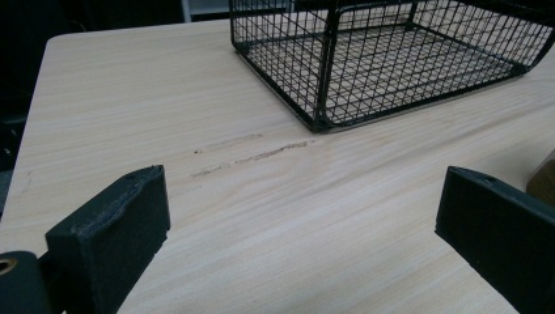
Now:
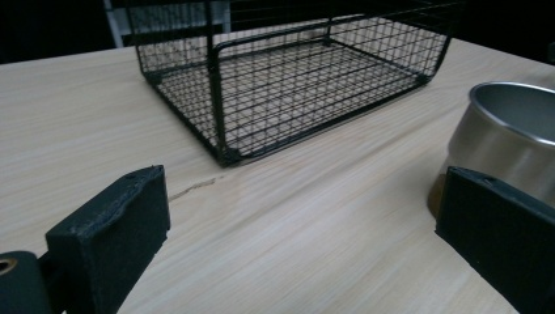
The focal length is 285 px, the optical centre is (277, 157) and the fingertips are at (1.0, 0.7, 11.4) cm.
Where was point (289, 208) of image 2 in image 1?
[380, 176]
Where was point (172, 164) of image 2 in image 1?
[265, 124]
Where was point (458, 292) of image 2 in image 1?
out of view
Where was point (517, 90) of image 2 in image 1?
out of view
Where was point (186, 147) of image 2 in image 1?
[277, 111]
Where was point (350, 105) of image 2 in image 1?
[438, 88]
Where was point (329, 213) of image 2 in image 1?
[420, 186]
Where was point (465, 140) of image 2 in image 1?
out of view
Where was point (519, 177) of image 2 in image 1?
out of view
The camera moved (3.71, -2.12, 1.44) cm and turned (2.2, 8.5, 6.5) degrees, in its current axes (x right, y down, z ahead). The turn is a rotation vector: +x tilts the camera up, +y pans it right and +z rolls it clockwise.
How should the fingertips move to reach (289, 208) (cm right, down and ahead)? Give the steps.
In image 1: (380, 176)
Lens distortion: small
Corrected for the turn = (380, 176) rotated by (-2.2, -8.5, -6.5) degrees = (337, 177)
Shift in x = 337 - 289 = 48 px
Pixels from centre = 337 - 277 = 60 px
Depth = (focal length * move right - pixels from centre * move ahead) / shift = (285 * 3.71 - 60 * 1.44) / 48 = (1057.35 - 86.4) / 48 = 970.95 / 48 = 20.2 cm
Right of the camera = (x - centre x) * depth / focal length = (289 - 277) * 20.2 / 285 = 0.9 cm
Down from the camera = (y - centre y) * depth / focal length = (208 - 157) * 20.2 / 285 = 3.6 cm
From the fingertips = (right, down, depth) - fingertips = (0.9, 3.6, 20.2) - (1.0, 0.7, 11.4) = (-0.1, 2.9, 8.8) cm
Between the fingers? no
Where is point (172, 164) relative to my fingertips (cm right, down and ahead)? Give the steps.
In image 1: (265, 124)
Lens distortion: small
Corrected for the turn = (265, 124) rotated by (-2.2, -8.5, -6.5) degrees = (219, 139)
Shift in x = 219 - 172 = 47 px
Pixels from centre = 219 - 277 = -58 px
Depth = (focal length * move right - pixels from centre * move ahead) / shift = (285 * 3.71 - (-58) * 1.44) / 47 = (1057.35 - (-83.52)) / 47 = 1140.87 / 47 = 24.3 cm
Right of the camera = (x - centre x) * depth / focal length = (172 - 277) * 24.3 / 285 = -9.0 cm
Down from the camera = (y - centre y) * depth / focal length = (164 - 157) * 24.3 / 285 = 0.6 cm
From the fingertips = (right, down, depth) - fingertips = (-9.0, 0.6, 24.3) - (1.0, 0.7, 11.4) = (-10.0, -0.1, 12.9) cm
Between the fingers? no
